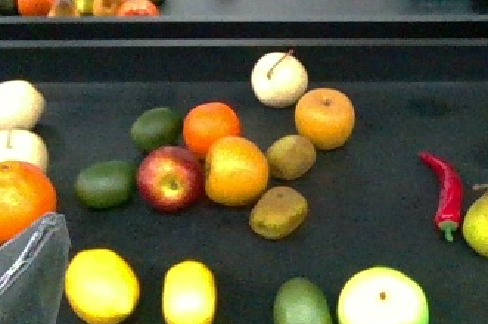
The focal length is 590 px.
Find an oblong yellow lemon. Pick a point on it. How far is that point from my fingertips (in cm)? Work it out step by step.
Where the fingertips would meet: at (312, 237), depth ≈ 10.0 cm
Oblong yellow lemon: at (187, 298), depth ≈ 56.0 cm
Ahead = object depth − fingertip depth = 56.0 − 10.0 = 46.0 cm
Right of the fingertips ≈ -8.3 cm
Down from the fingertips ≈ 16.2 cm
Straight-line distance = √(ahead² + right² + down²) = √(46.0² + (-8.3)² + 16.2²) = 49.5 cm
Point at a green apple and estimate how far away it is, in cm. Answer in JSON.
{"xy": [382, 314], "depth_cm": 52.9}
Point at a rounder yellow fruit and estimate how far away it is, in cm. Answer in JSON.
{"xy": [102, 286], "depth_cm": 56.5}
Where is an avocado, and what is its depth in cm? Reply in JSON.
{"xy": [302, 320], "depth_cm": 53.9}
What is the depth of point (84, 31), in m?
1.072
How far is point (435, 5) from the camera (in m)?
1.417
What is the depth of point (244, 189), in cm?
71.1
